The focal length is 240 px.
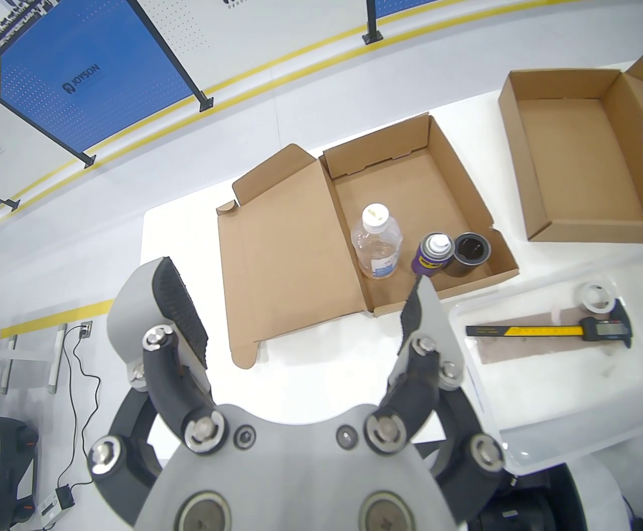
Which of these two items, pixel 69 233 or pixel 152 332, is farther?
pixel 69 233

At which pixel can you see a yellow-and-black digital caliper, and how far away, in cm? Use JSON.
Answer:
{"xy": [553, 330], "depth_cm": 33.1}

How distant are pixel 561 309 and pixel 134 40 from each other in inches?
103.94

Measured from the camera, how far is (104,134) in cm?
222.2

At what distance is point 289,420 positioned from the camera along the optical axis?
408 millimetres

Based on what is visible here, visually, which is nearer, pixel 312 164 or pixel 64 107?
pixel 312 164

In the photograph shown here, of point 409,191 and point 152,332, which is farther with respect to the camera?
point 409,191

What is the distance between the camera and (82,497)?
1.264 metres

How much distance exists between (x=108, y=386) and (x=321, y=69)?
2702mm

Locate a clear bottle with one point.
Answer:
(376, 243)

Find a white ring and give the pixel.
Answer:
(596, 295)

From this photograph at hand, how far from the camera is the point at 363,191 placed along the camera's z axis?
490mm

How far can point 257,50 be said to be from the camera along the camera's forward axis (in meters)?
1.792

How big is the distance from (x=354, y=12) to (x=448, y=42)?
2.362 ft

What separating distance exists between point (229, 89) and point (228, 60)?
26.1cm

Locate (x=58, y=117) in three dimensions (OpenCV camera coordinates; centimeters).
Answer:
(-220.5, -134.8, 193.6)

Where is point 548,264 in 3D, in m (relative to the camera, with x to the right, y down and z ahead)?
(0.394, -0.006, 0.365)

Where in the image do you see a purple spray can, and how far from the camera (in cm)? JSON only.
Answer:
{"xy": [434, 250], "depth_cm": 32.3}

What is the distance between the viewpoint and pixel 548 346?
0.334m

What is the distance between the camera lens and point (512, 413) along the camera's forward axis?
324 mm

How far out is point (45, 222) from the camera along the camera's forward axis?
2304 mm

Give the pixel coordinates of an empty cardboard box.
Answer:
[567, 150]

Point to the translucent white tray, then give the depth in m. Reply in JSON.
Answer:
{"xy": [474, 367], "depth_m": 0.354}
